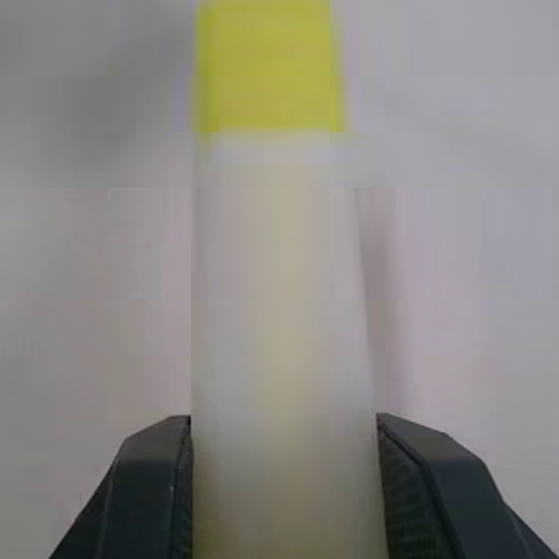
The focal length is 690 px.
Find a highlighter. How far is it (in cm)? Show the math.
Pixel: (282, 365)
Endpoints: (193, 311), (363, 308)
Apparent size = sqrt((363 - 193)^2 + (311 - 308)^2) = 170 px
Physical size: about 2.3 cm
Distance = focal length * physical size / apparent size = 690 * 2.3 / 170 = 9.3 cm
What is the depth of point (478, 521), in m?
0.066
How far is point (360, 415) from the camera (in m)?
0.085
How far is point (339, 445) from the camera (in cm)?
8.4
